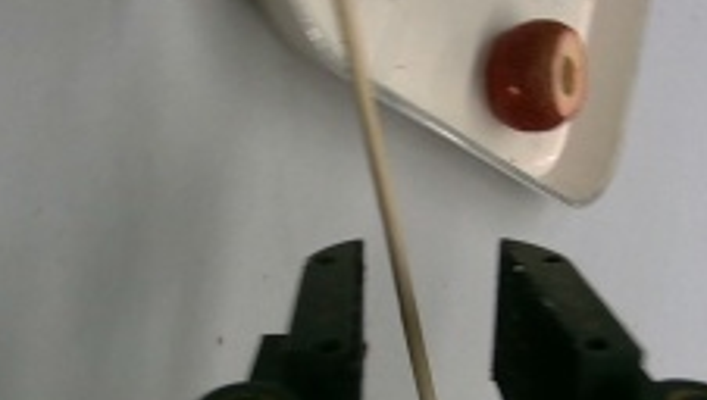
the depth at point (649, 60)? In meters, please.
0.280 meters.
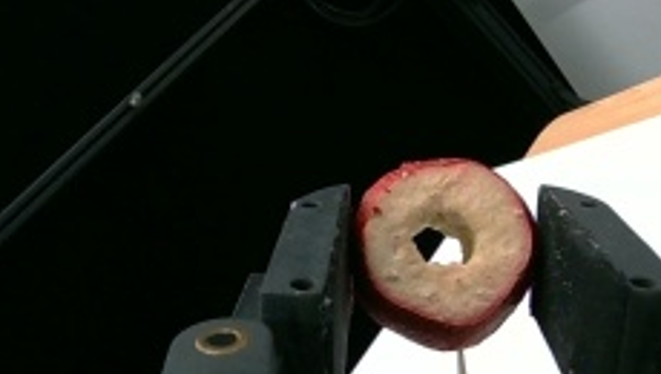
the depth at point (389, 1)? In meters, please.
1.357 meters.
